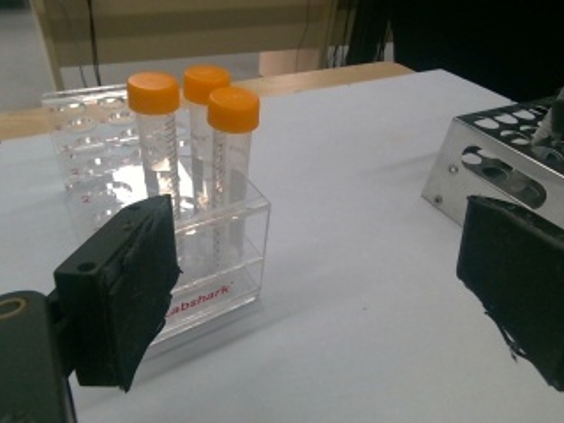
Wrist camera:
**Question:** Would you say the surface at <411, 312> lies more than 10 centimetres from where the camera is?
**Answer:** Yes.

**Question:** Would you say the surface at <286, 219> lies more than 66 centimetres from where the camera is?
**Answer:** No.

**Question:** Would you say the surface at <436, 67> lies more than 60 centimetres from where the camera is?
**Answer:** Yes.

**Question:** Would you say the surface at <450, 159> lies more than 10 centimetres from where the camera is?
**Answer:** Yes.

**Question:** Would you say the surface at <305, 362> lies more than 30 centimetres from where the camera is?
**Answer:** No.

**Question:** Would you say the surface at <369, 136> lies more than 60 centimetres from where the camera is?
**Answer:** No.

